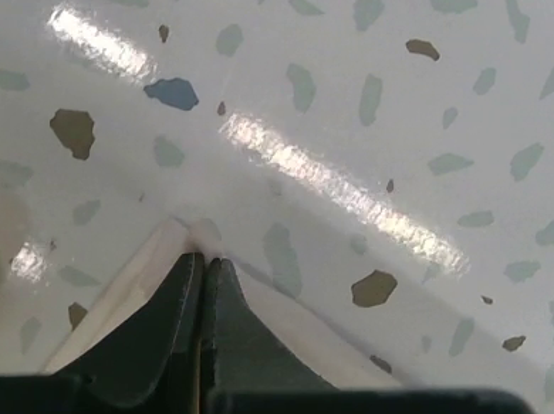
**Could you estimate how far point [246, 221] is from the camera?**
21.3 centimeters

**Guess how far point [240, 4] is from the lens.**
19.9 centimeters

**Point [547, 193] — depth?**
23.3 centimeters

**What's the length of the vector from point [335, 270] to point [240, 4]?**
10.8 centimeters

